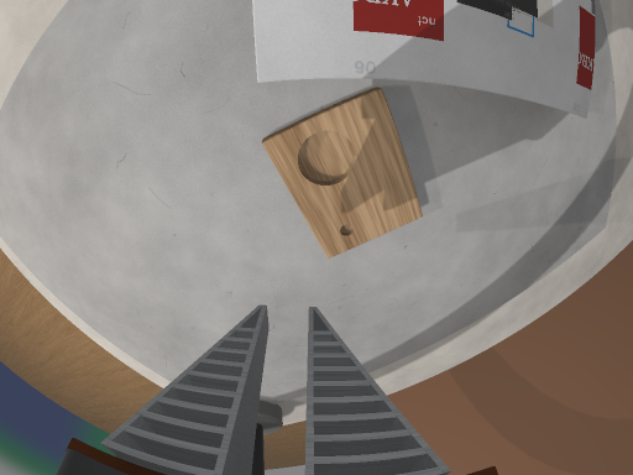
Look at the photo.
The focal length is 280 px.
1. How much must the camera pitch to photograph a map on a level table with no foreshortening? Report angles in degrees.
34
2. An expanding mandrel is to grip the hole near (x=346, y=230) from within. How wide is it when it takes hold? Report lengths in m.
0.007
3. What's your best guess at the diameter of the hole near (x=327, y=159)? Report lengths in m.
0.027
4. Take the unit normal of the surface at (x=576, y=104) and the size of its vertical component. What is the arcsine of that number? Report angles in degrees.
90
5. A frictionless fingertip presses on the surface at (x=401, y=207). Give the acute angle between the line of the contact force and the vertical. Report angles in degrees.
0
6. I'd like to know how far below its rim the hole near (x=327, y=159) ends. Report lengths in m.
0.005
